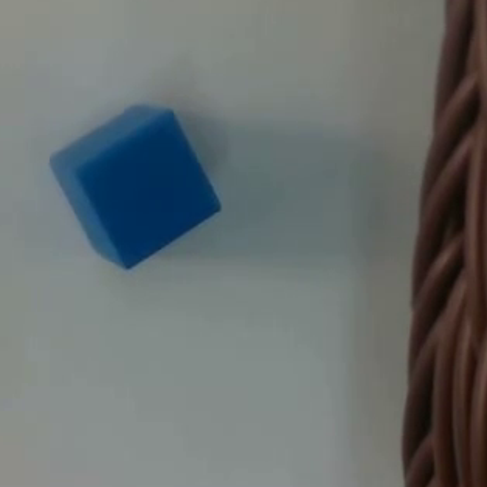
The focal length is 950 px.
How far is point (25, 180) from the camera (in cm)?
25.5
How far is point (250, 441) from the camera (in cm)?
29.3
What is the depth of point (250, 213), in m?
0.277
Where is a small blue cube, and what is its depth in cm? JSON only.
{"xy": [134, 180], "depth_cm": 23.7}
